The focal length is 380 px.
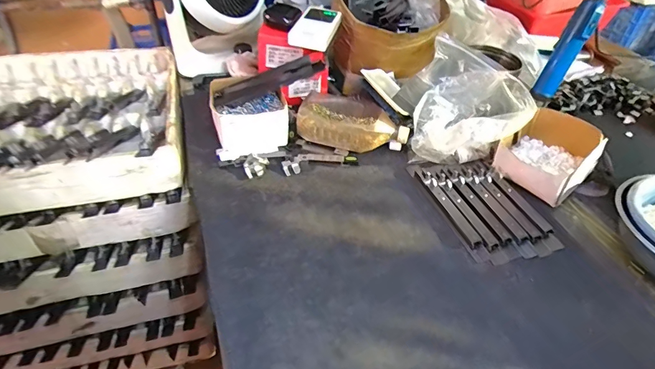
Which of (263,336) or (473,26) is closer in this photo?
(263,336)

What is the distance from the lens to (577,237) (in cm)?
59.7

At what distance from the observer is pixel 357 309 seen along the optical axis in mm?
485

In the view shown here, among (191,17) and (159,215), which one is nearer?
(159,215)

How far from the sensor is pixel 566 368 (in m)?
0.441

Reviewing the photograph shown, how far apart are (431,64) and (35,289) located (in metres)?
0.877

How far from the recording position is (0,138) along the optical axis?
2.248ft

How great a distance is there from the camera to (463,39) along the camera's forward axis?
35.89 inches

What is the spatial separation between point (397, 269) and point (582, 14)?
57.5 centimetres

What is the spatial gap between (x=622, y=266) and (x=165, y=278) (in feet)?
2.668

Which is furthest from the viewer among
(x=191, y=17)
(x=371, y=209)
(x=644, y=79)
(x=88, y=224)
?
(x=644, y=79)

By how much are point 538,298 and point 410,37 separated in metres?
0.534

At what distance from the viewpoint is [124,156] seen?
61.4 cm

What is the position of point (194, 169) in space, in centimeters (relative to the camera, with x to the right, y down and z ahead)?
(-23.0, -2.5, 66.7)

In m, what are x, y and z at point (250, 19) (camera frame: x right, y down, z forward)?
(-0.180, -0.386, 0.901)

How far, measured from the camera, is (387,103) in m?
0.752

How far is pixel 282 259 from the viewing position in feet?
1.746

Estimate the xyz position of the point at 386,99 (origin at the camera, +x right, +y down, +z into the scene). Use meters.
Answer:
(0.116, -0.166, 0.750)

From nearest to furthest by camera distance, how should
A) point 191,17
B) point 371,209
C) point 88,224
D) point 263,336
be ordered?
point 263,336, point 371,209, point 88,224, point 191,17

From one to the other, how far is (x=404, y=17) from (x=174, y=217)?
1.981 feet

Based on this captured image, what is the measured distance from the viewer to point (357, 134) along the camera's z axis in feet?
2.269

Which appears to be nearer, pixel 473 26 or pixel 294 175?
pixel 294 175

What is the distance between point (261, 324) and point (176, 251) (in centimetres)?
35.9
